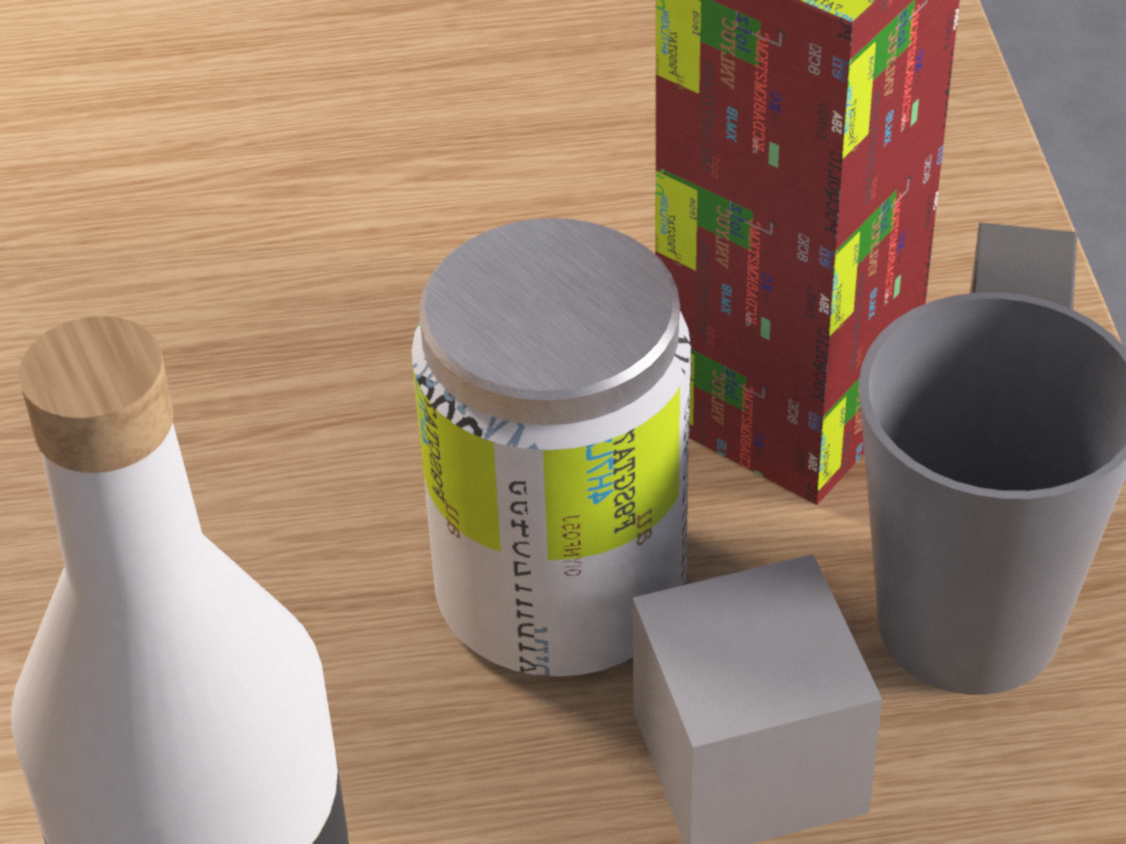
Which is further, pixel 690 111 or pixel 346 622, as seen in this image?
pixel 346 622

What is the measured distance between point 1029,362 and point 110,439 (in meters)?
0.382

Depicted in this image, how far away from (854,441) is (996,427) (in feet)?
0.239

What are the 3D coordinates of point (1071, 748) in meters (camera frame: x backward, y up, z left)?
(-0.815, -0.107, -0.166)

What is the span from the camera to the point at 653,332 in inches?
29.77

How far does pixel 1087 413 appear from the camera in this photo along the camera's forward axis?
80.3 centimetres

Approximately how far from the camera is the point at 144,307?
96.9cm

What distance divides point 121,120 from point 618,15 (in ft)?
0.721

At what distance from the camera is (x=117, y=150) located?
103.4 centimetres

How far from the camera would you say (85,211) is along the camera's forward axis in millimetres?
1008

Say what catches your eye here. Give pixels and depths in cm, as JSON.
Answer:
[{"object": "jar", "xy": [553, 441], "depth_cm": 75.1}, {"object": "cup", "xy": [996, 428], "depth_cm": 83.1}]

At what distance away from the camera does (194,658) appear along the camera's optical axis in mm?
567

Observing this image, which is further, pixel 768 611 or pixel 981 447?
pixel 981 447

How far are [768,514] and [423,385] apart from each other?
0.171 meters

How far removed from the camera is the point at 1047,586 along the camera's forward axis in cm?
78.3

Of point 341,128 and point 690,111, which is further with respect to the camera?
point 341,128

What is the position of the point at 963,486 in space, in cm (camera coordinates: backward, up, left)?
(-74.3, -1.9, -11.9)

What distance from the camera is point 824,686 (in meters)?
0.759
